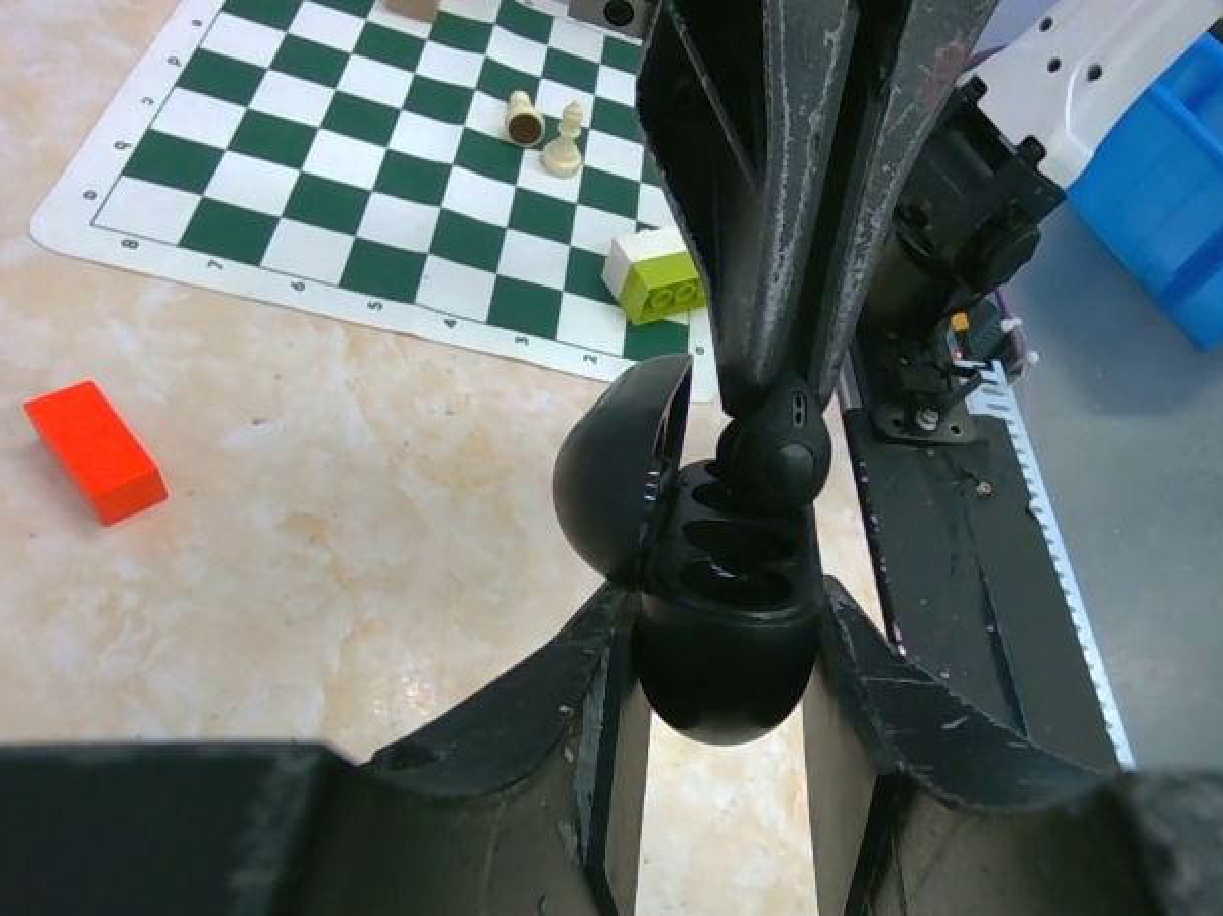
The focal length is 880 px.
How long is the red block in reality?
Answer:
I'd put the red block at 55 millimeters.
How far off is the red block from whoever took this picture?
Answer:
Close to 334 millimeters.
